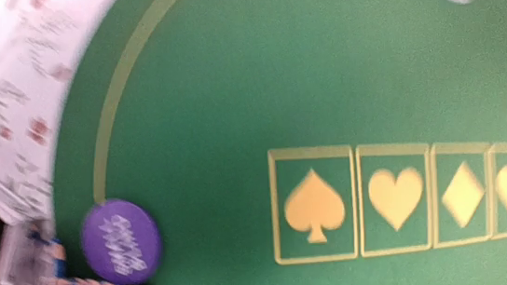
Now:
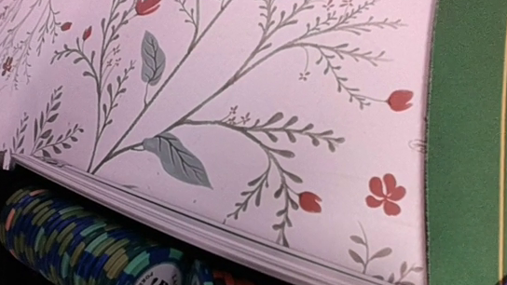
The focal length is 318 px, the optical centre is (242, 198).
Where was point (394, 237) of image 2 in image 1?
[38, 158]
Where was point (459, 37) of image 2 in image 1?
[109, 26]
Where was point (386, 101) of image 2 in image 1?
[51, 73]
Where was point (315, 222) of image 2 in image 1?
[6, 144]
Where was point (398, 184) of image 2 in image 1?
[44, 124]
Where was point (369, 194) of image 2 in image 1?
[30, 129]
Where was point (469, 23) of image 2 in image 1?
[122, 15]
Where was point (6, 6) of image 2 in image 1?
out of view
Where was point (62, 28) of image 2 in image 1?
out of view
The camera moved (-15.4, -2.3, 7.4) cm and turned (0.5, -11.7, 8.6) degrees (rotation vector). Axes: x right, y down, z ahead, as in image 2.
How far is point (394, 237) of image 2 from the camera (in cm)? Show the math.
Match in image 1: (38, 158)
Lens distortion: too large to triangulate
Depth ≈ 11.8 cm
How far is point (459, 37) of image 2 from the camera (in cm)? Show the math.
Match in image 1: (109, 26)
Lens distortion: too large to triangulate
Depth ≈ 10.3 cm
